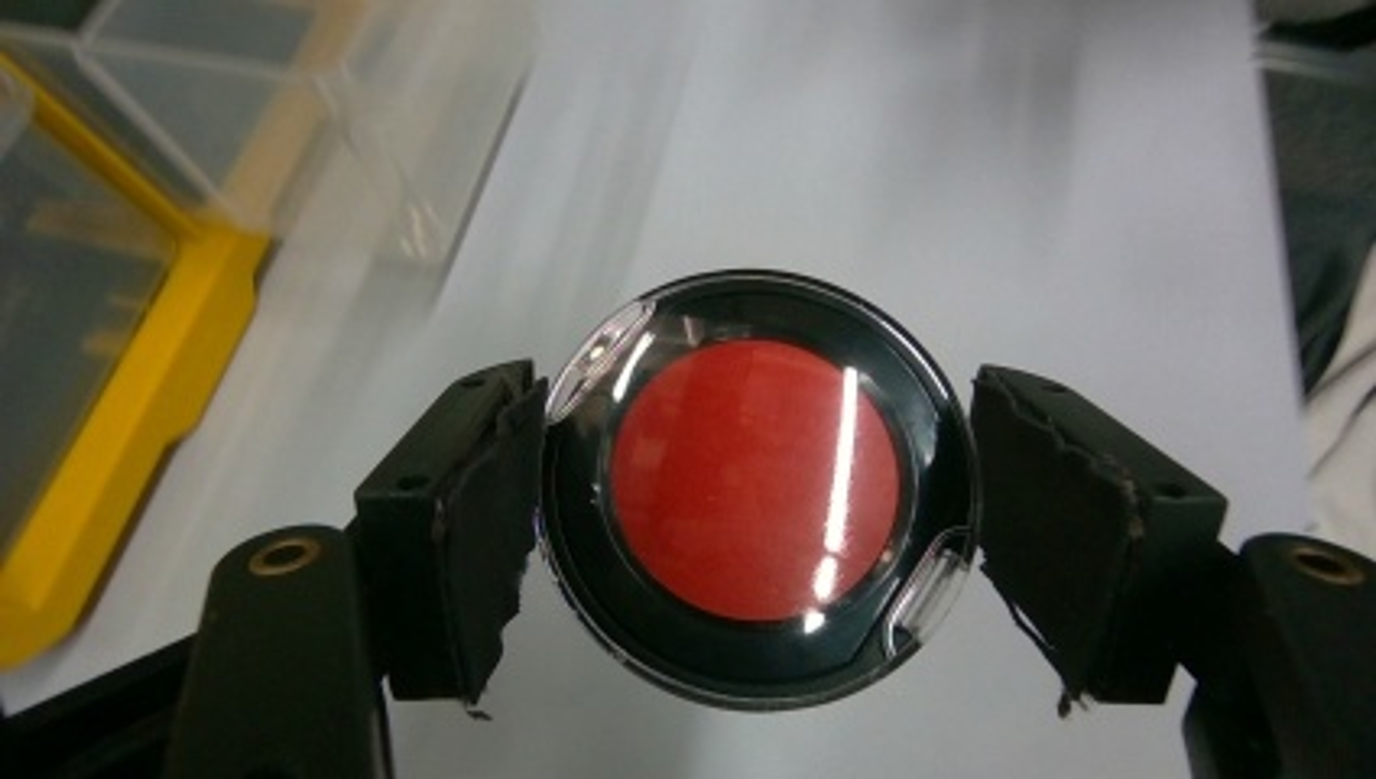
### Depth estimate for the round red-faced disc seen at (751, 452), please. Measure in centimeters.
8.4 cm

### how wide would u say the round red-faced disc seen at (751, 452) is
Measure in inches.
1.3 in

